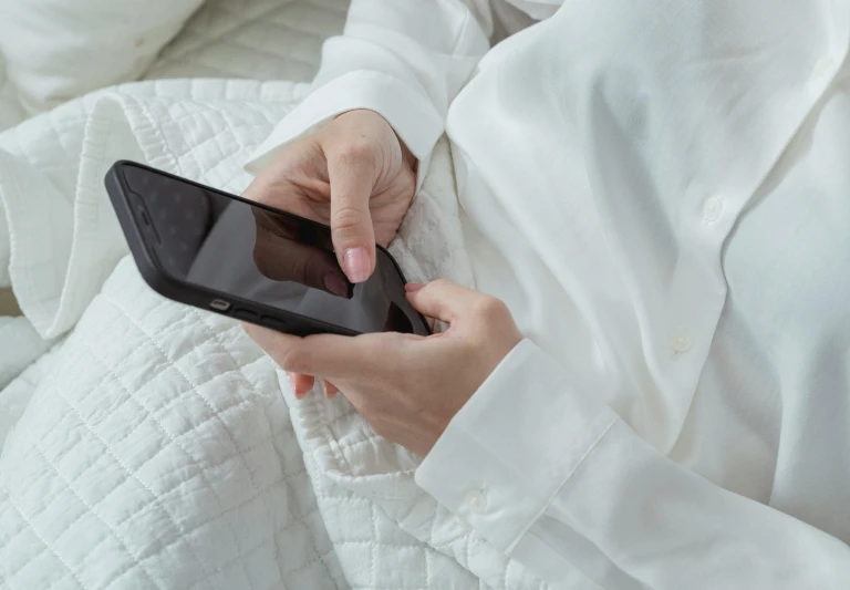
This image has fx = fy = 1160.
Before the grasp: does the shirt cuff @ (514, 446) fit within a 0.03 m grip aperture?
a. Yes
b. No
b
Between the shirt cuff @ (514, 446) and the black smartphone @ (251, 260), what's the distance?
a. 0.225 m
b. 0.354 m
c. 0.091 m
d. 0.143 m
d
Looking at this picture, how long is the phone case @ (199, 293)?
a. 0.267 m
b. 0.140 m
b
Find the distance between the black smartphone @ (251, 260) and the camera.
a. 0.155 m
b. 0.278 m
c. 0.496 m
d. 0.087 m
c
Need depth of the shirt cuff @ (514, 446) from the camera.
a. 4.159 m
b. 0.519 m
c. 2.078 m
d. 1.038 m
b
